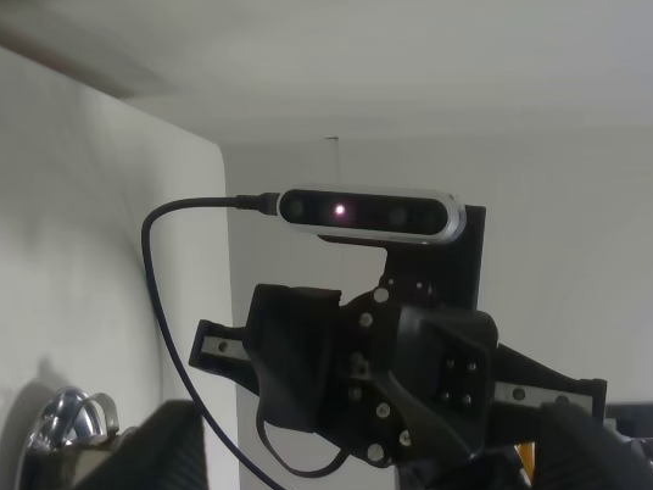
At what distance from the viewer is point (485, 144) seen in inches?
35.07

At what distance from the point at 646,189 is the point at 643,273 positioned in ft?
0.34

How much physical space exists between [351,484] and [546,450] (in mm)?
802

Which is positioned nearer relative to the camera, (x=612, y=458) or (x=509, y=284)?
(x=612, y=458)

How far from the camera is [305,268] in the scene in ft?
2.90

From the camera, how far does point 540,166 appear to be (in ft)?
2.92

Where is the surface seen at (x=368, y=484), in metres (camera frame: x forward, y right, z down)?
(0.874, 0.050, 0.282)

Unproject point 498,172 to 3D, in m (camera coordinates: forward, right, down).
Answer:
(0.893, 0.210, -0.088)

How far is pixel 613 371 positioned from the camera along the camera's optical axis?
914 mm

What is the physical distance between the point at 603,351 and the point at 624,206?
0.594 ft

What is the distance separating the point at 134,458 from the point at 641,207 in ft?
2.95

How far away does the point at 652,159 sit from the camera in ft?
2.92

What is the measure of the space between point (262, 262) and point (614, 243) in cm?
43.1

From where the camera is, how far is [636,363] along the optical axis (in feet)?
3.00

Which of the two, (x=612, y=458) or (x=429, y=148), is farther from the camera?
(x=429, y=148)

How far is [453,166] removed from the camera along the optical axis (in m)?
0.89

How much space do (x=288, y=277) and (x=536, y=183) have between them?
0.32 metres

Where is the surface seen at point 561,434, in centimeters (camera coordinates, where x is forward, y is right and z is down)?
(10.7, 3.4, 2.8)

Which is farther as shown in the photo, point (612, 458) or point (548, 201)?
point (548, 201)

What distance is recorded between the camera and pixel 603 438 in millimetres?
103

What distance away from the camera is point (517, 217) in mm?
898
